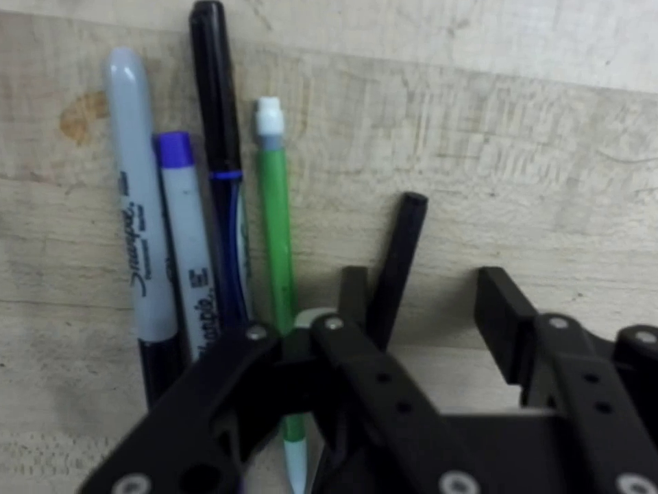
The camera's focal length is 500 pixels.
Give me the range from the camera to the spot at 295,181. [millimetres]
The spot at 295,181 sits about 156 mm away.
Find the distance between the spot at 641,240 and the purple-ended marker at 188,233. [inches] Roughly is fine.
Straight line: 6 in.
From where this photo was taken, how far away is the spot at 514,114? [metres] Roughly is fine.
I'd estimate 0.15 m.
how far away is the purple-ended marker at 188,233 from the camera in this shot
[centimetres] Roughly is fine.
About 15 cm.
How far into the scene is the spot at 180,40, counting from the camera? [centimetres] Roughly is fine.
Roughly 14 cm.
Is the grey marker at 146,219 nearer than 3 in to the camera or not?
No.
